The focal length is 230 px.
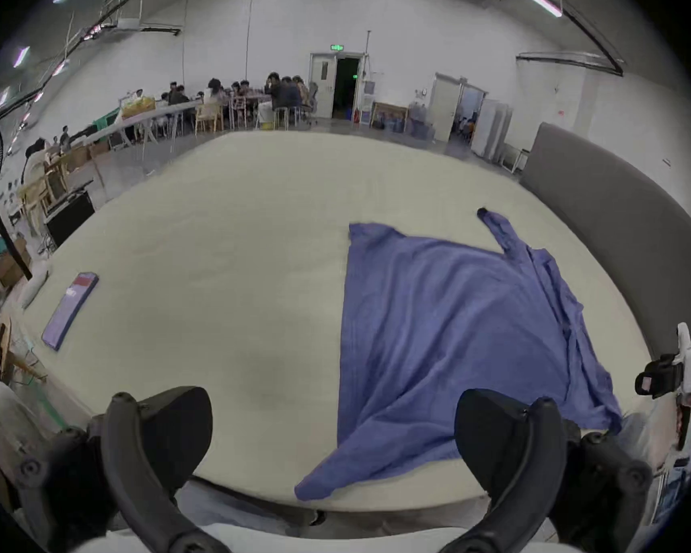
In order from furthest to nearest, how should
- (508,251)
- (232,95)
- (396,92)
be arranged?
(396,92) > (232,95) > (508,251)

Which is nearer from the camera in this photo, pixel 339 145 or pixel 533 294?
pixel 533 294

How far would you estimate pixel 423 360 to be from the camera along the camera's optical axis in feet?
0.791

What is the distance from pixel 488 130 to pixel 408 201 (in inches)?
277.34

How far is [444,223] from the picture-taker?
48.7 centimetres

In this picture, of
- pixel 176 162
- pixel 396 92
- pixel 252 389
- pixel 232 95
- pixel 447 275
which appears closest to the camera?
pixel 252 389

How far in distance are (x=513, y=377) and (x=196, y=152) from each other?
126.4 cm

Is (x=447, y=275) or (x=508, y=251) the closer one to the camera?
(x=447, y=275)

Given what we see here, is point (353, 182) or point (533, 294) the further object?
point (353, 182)

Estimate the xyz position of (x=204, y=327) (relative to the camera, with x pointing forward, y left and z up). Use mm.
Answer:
(232, 166, -60)

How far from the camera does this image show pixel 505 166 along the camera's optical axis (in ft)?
17.631

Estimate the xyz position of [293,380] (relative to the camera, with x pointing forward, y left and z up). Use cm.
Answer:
(20.8, 5.1, -10.4)

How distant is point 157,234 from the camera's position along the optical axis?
345 millimetres

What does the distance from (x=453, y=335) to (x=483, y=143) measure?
742.9 cm

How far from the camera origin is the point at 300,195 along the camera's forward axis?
49.3 cm

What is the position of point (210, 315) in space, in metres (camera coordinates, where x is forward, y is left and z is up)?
(0.245, 0.165, -0.047)

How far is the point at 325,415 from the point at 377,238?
0.286m

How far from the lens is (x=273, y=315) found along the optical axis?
0.852ft

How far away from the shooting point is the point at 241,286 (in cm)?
28.4

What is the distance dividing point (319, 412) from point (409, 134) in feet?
22.552

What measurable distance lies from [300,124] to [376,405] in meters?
5.946

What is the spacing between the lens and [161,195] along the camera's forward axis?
1.547 feet

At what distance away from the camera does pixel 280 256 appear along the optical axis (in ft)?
1.101
